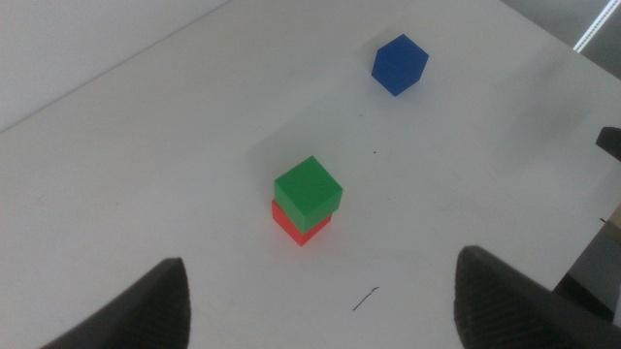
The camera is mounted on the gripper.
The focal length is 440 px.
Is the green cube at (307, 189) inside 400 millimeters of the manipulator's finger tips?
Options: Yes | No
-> Yes
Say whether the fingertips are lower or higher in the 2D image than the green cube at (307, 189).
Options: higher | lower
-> lower
